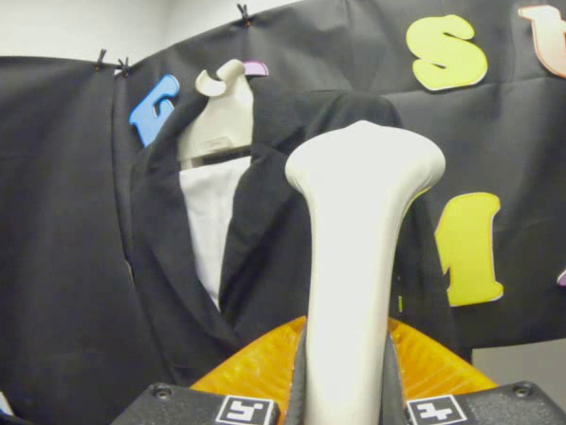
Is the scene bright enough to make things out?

Yes, the light is good enough to see the main objects clearly, though the black fabric shows little detail.

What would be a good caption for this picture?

A gripper holds a smooth white object in front of a dark jacket and a black backdrop with colourful letters.

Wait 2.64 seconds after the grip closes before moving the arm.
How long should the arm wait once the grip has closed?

2.64 seconds

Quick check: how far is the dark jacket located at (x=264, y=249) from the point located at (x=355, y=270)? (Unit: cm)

18.9 centimeters.

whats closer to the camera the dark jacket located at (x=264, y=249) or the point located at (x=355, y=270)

The point located at (x=355, y=270).

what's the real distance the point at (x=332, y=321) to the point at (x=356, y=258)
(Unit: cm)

3.1 centimeters.

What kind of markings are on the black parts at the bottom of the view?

They carry square black-and-white markers with blocky shapes inside.

